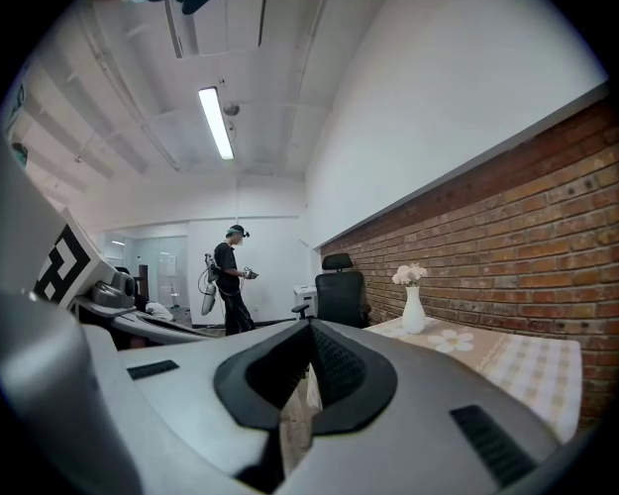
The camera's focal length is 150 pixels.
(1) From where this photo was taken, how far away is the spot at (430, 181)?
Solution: 59 cm.
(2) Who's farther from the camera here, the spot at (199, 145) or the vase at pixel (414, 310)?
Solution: The spot at (199, 145).
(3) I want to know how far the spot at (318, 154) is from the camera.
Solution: 224 cm.
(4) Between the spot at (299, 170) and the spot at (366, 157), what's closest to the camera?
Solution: The spot at (366, 157).
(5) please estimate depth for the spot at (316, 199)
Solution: 248 cm.
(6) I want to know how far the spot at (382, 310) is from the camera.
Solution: 119 cm.
